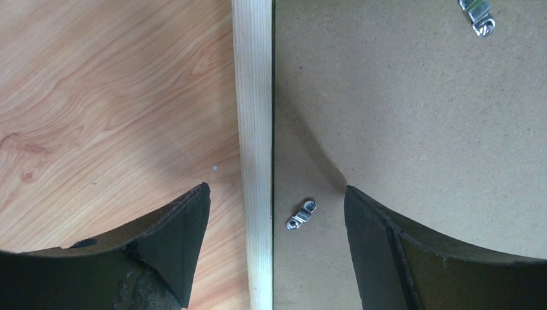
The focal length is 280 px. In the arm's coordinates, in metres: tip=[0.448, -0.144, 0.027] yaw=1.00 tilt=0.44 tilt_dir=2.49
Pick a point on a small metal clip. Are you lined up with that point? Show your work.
Small metal clip: pixel (308, 206)
Where the gripper would land: (275, 186)
Error right in the image ~ 0.020 m
Error up in the image ~ -0.018 m
Image right, in the arm's axes = (cos(yaw), sin(yaw)) = (cos(1.00), sin(1.00)) = (0.540, 0.841)
Image up, in the arm's axes = (-sin(yaw), cos(yaw)) = (-0.841, 0.540)
Move = error right * image right + error up * image up = 0.020 * (0.540, 0.841) + (-0.018) * (-0.841, 0.540) = (0.026, 0.007) m
Target = tip + move = (0.448, -0.144) + (0.026, 0.007) = (0.474, -0.137) m
Distance to move = sqrt(0.026**2 + 0.007**2) = 0.027 m
Lined up (within 0.02 m)? 0.027 >= 0.02, so no
